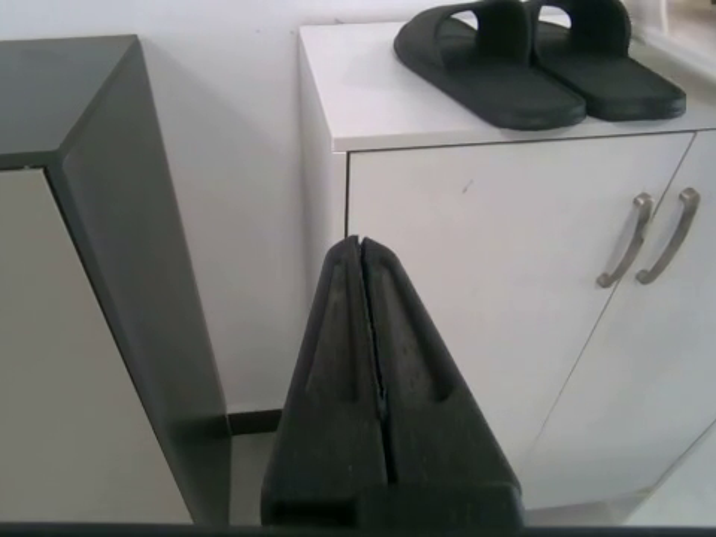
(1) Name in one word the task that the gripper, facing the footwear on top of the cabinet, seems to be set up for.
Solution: Tidying
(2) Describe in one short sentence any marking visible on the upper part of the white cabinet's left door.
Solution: There is a small dark scuff or scratch mark on it.
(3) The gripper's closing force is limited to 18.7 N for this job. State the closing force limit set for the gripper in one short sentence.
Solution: The gripper's closing force limit is 18.7 N.
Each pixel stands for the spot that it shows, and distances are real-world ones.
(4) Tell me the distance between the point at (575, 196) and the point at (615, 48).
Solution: ~11.5 cm
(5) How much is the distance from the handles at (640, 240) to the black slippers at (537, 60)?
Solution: ~14.7 cm
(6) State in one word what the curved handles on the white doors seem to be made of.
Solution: Metal
